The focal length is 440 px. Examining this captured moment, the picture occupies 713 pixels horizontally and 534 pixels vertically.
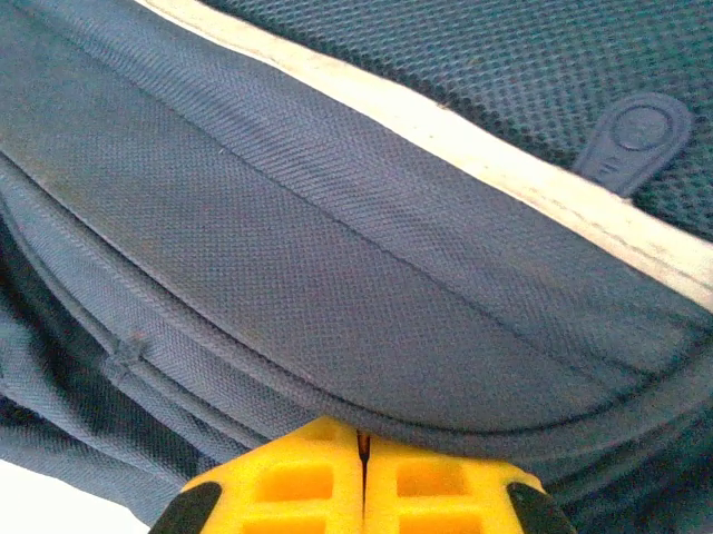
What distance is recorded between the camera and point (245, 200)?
0.315ft

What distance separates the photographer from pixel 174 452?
122 millimetres

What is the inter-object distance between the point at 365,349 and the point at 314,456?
2.4 centimetres

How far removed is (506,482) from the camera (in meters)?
0.06

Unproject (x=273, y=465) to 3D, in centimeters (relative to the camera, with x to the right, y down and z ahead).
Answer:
(-1.3, 3.1, 6.9)

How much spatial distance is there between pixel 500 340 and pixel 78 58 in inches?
4.92

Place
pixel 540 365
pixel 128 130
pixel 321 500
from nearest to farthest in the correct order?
pixel 321 500
pixel 540 365
pixel 128 130

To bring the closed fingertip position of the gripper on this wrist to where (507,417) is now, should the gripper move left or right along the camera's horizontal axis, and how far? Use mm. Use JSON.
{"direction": "right", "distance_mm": 28}

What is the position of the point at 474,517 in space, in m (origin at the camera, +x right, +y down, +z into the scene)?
(0.016, 0.033, 0.057)

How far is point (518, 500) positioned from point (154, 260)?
85 mm

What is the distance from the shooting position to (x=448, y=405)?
0.09m

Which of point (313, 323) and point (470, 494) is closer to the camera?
point (470, 494)

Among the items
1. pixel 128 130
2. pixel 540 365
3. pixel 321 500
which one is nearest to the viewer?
pixel 321 500

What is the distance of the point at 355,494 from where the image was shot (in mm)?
61

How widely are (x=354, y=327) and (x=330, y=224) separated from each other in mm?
22

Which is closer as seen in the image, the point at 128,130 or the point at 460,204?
the point at 460,204

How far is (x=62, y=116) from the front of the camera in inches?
4.32

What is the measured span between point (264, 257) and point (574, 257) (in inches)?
2.38

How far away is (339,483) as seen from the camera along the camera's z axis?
0.209ft

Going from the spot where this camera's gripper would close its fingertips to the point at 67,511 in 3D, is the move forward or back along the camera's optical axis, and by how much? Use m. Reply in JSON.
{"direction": "forward", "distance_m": 0.093}

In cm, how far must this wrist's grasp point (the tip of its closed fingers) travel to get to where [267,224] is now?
5.0

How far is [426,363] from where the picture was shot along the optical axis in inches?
3.44

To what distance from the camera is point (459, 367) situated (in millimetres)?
87

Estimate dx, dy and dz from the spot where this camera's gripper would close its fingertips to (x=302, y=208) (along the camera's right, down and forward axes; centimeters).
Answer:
(-1.2, -4.9, 0.1)

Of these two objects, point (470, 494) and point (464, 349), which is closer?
point (470, 494)

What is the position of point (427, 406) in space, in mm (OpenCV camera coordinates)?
(14, 26, 86)

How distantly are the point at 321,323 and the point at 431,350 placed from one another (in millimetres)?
23
